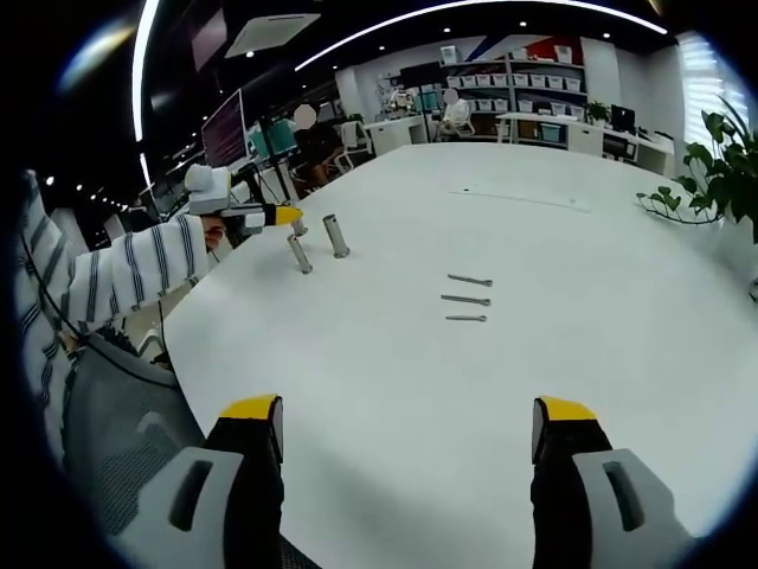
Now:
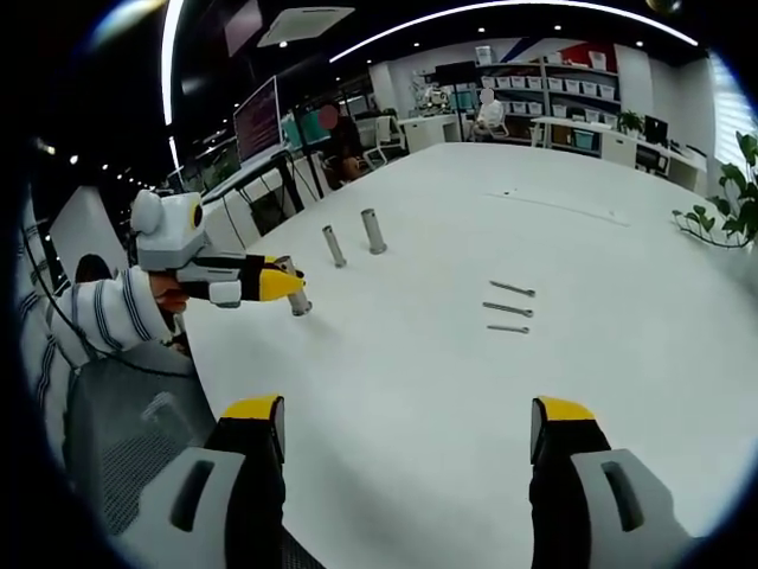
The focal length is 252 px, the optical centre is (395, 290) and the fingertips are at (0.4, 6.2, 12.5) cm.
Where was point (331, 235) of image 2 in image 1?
[295, 243]
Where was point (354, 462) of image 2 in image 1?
[347, 462]
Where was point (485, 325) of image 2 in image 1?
[443, 316]
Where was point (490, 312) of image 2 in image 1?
[448, 304]
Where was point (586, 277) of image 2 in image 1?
[546, 265]
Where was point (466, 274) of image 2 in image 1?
[425, 270]
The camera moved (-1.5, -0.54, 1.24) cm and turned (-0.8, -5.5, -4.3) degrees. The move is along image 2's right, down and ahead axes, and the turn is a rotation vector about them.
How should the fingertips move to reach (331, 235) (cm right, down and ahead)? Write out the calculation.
In image 1: (295, 243)
Lens distortion: small
Without the rotation = (295, 243) rotated by (0.8, 5.5, 4.3) degrees = (326, 235)
Parallax in x = 326 − 331 = -5 px, too small to triangulate
Depth ≈ 32.8 cm
Right of the camera ≈ -8.7 cm
Down from the camera ≈ -7.5 cm
From the fingertips = (right, down, depth) − fingertips = (-8.7, -7.5, 32.8) − (0.4, 6.2, 12.5) = (-9.1, -13.7, 20.3) cm
Between the fingers? no
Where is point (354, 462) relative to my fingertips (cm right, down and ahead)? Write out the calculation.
In image 1: (347, 462)
Lens distortion: too large to triangulate
Depth ≈ 15.4 cm
Right of the camera ≈ -3.0 cm
Down from the camera ≈ 12.8 cm
From the fingertips = (right, down, depth) − fingertips = (-3.0, 12.8, 15.4) − (0.4, 6.2, 12.5) = (-3.4, 6.6, 2.9) cm
Between the fingers? no
